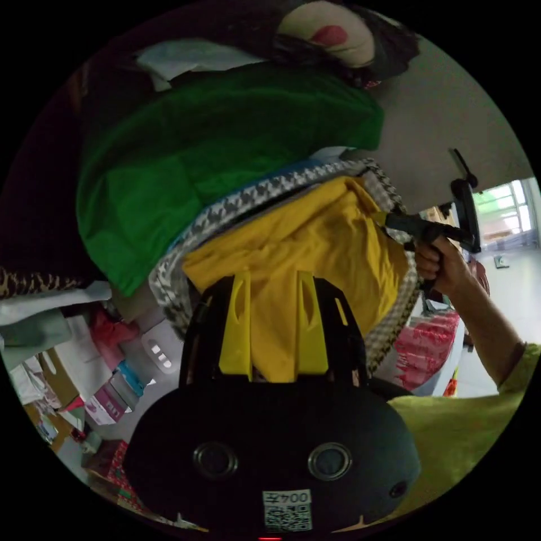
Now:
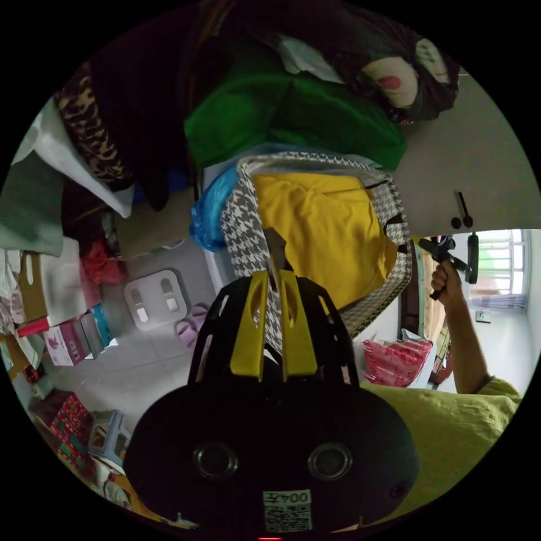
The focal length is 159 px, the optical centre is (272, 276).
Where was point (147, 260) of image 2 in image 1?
[153, 310]
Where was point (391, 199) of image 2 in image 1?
[381, 188]
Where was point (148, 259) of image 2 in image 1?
[153, 309]
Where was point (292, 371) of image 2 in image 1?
on the gripper
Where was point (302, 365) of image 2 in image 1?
on the gripper
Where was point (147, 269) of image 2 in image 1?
[155, 318]
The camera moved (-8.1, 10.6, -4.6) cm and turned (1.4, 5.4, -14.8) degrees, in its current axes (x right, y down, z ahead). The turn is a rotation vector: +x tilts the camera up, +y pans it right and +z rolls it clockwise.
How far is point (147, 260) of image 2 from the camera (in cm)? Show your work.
In image 1: (153, 310)
Lens distortion: too large to triangulate
Depth ≈ 69.2 cm
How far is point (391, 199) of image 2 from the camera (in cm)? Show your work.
In image 1: (381, 188)
Lens distortion: too large to triangulate
Depth ≈ 35.8 cm
